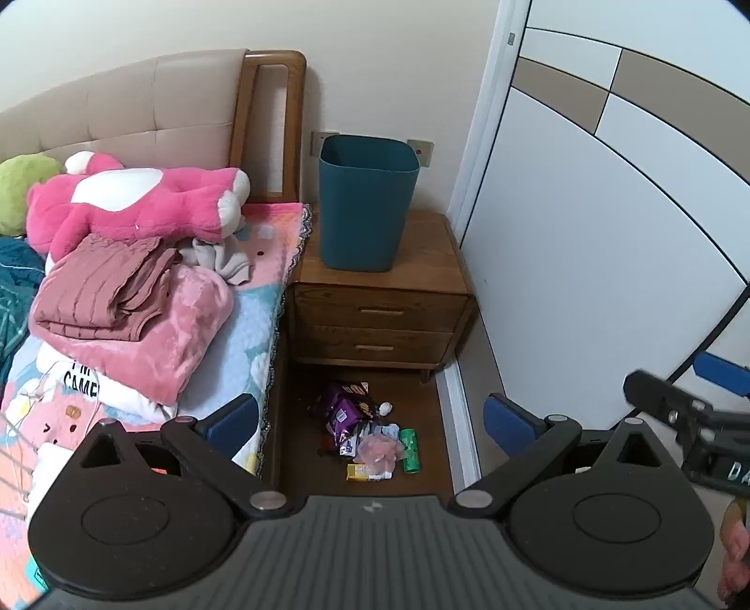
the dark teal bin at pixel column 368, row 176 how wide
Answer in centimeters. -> 19.2
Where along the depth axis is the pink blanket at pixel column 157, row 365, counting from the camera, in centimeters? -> 48.9
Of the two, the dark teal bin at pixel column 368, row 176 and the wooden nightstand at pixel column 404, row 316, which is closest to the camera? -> dark teal bin
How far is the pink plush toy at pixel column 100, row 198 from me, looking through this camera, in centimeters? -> 61.1
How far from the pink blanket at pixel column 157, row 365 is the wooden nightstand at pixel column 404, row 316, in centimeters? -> 62.9
